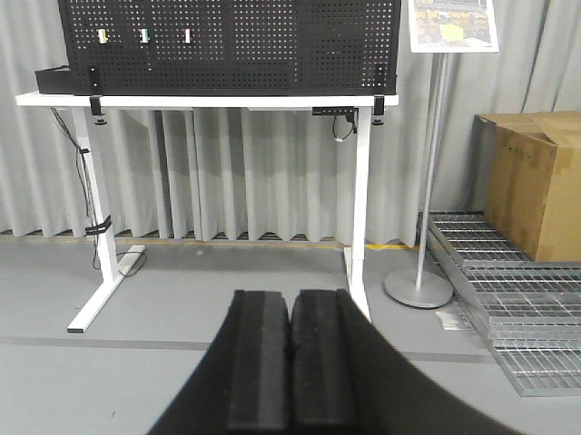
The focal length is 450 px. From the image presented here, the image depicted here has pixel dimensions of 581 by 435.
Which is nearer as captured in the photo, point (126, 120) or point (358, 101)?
point (358, 101)

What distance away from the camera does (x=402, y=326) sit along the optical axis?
167.8 cm

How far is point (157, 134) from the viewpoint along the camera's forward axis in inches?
84.08

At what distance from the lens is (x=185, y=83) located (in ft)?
4.565

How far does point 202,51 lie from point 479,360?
1331 millimetres

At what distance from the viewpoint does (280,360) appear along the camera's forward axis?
0.292 ft

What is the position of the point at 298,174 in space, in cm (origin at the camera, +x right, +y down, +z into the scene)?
(4.2, -14.4, 220.6)

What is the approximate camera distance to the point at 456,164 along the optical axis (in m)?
2.281

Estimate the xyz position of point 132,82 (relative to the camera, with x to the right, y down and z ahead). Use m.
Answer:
(-0.482, -0.376, 1.394)

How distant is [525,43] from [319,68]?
1243 mm

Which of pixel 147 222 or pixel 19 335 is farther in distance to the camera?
pixel 147 222

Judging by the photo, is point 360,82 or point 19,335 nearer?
point 360,82

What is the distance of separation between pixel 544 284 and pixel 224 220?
1432mm

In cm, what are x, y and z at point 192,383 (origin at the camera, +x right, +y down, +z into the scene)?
(-1.7, 3.2, 8.1)

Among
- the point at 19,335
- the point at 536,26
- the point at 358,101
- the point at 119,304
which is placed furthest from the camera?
the point at 536,26

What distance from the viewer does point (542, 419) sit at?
1.273m

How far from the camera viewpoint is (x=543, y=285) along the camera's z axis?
167.0 cm

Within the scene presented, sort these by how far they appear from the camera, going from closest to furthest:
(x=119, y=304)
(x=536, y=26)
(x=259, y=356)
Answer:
(x=259, y=356), (x=119, y=304), (x=536, y=26)

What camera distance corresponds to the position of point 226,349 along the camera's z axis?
0.301 feet

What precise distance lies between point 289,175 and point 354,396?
2115 millimetres

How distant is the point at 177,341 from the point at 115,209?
3.324 feet

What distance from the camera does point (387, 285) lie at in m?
1.902

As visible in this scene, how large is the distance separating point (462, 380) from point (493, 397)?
0.317 feet
